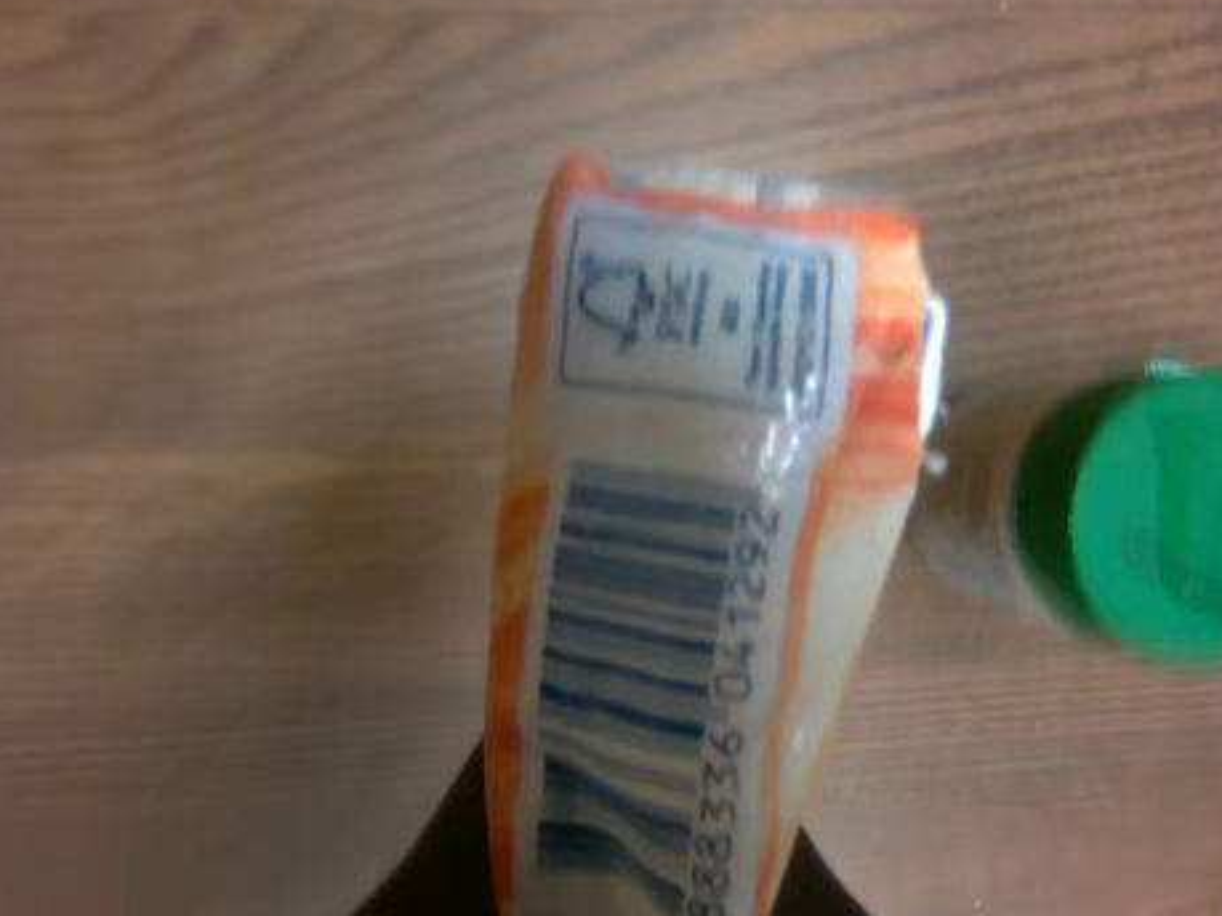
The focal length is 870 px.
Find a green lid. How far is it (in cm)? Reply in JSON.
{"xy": [1175, 501], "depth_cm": 18.6}
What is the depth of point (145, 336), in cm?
24.4
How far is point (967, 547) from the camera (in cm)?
23.0
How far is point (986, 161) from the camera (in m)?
0.27
